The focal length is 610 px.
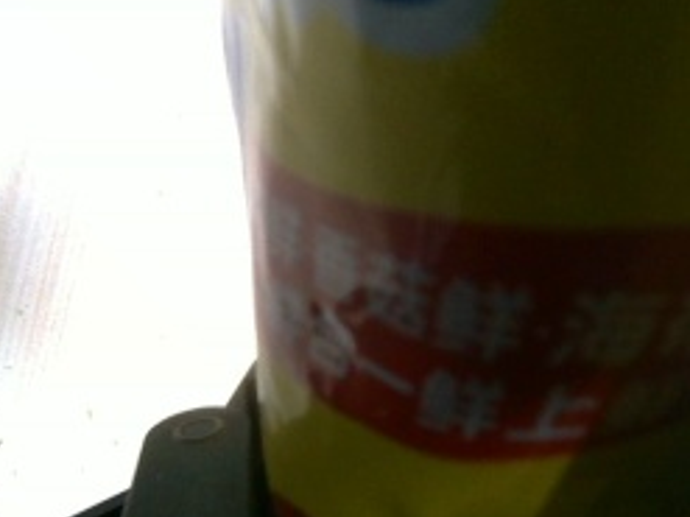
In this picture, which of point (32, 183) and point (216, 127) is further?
point (216, 127)

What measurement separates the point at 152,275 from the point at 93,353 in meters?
0.032

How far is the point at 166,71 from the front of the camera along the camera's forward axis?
22.1 centimetres

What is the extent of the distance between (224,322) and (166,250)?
4.1 centimetres

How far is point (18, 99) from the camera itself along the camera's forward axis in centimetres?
18.8

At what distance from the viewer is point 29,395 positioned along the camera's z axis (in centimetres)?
20.3

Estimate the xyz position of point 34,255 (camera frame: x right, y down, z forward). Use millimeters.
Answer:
(-92, -1, 197)

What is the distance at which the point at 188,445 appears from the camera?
0.253 feet

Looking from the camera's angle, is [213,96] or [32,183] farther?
[213,96]

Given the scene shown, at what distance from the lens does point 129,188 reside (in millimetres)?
217

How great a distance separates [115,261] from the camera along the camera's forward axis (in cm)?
21.7

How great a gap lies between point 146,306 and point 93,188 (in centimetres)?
4.5

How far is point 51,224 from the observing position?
0.200 metres

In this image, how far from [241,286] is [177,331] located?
33 mm

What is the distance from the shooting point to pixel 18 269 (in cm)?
19.5

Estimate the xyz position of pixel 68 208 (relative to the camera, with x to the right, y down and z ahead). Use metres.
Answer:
(-0.084, -0.015, 0.203)

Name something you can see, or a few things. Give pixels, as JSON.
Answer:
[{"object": "bag", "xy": [560, 264]}]
